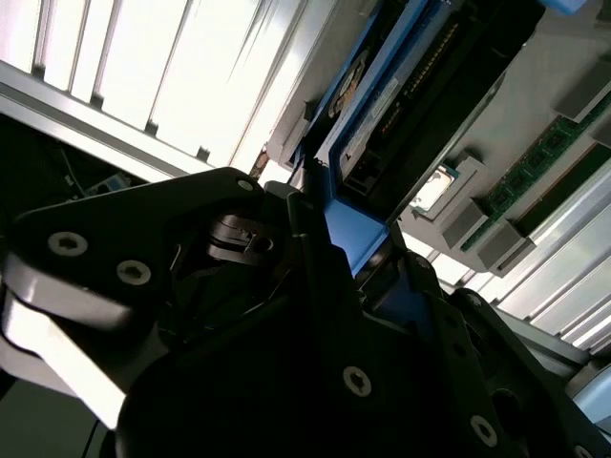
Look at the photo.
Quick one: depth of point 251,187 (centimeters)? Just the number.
11
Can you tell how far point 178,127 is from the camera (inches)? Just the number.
10
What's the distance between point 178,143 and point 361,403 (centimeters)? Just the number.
25
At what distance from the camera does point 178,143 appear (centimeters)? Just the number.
27
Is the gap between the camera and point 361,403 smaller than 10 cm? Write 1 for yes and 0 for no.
1
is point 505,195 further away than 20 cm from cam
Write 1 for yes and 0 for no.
1
